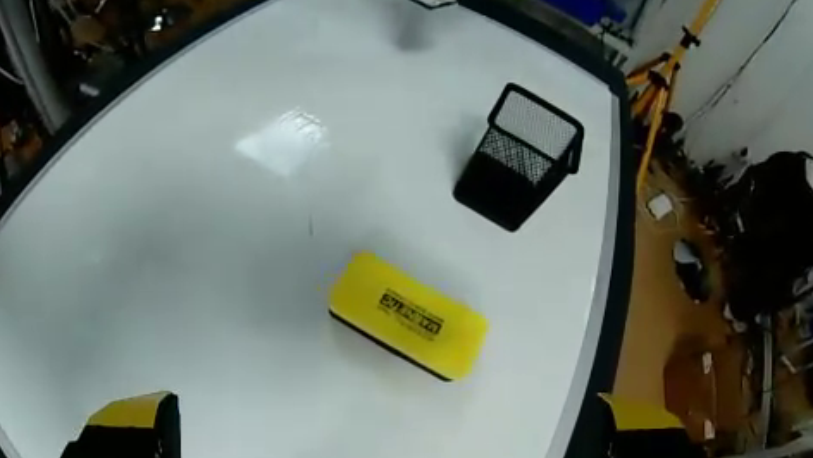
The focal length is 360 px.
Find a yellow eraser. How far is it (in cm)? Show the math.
Pixel: (422, 326)
Opposite edges: (339, 279), (476, 355)
Size in pixels = √((476 - 339)² + (355 - 279)²) = 157 px
Physical size ≈ 10.9 cm
Distance = focal length × physical size / size in pixels = 360 × 10.9 / 157 = 25.0 cm
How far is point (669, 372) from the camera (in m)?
1.11
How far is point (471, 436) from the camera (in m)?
0.23
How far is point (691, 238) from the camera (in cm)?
155.7
